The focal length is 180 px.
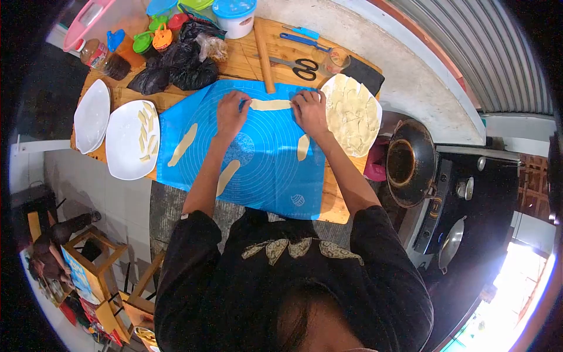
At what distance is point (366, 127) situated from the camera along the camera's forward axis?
52.5cm

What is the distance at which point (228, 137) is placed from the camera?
40.0cm

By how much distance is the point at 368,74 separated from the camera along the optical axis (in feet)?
1.626

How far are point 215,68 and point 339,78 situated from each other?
365 millimetres

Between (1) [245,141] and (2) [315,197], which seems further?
(2) [315,197]

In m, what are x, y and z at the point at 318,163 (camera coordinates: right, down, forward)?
(0.093, -0.040, 0.521)

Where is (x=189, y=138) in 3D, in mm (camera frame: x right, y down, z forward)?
(-264, -104, 431)

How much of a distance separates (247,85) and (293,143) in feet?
0.690

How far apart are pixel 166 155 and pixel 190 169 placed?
86 millimetres

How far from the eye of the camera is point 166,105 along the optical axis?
394mm

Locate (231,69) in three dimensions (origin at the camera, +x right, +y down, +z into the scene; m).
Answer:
(-0.155, -0.305, 0.431)

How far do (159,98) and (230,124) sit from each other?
248 millimetres

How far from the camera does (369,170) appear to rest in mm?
1044

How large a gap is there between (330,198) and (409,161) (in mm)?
716

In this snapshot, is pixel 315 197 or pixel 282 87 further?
pixel 315 197

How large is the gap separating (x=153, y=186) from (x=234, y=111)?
1.178 m

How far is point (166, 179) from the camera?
0.429 metres

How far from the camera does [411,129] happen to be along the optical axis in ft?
2.846

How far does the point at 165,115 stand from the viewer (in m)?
0.398

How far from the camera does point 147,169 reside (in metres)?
0.397
